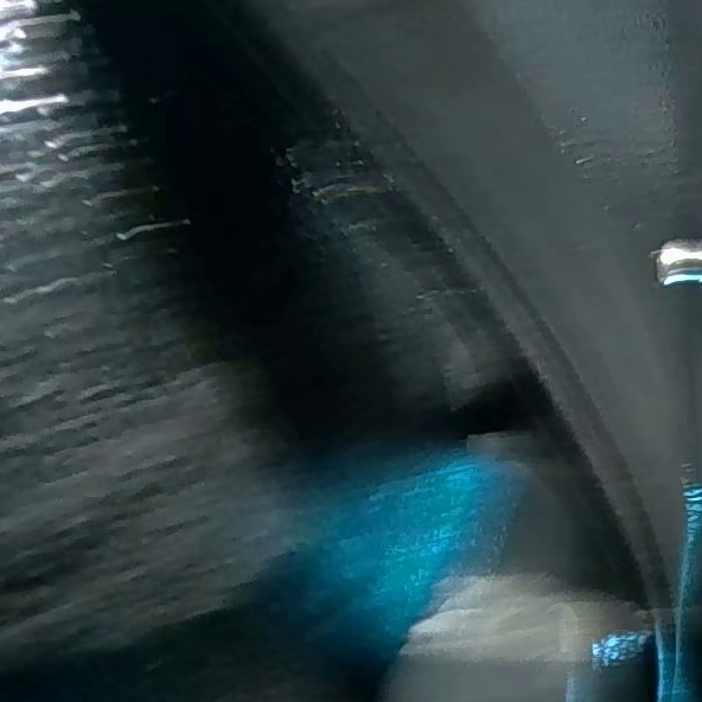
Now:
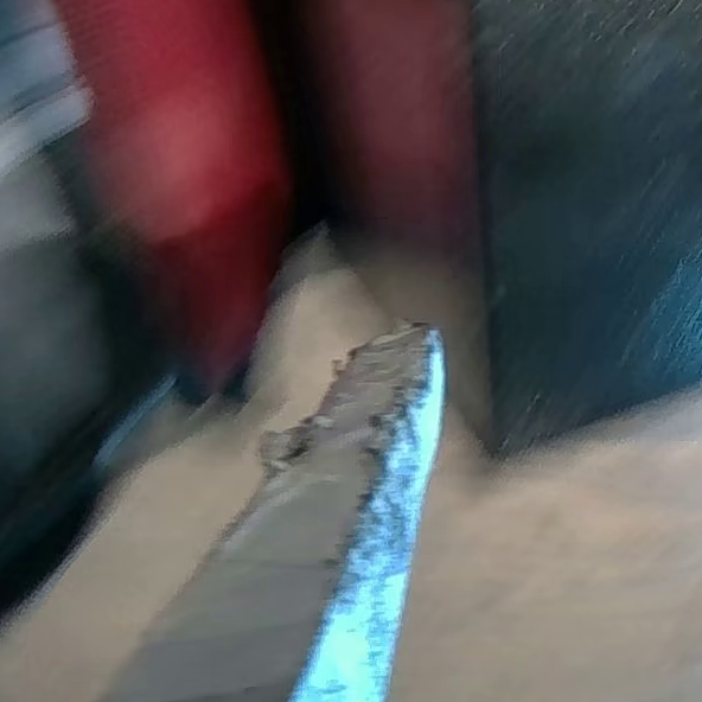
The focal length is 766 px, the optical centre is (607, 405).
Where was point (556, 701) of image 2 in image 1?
out of view
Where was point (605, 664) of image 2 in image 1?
out of view
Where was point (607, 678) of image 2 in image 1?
out of view
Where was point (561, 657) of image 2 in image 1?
out of view
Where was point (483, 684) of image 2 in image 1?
out of view
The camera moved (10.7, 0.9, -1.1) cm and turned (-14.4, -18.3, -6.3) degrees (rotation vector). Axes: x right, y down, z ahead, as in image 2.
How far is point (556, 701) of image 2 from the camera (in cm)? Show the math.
Same point in image 1: out of view, so can't triangulate
Depth by eye ≈ 56.2 cm
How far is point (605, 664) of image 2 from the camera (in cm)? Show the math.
Same point in image 1: out of view, so can't triangulate
Depth by eye ≈ 57.4 cm
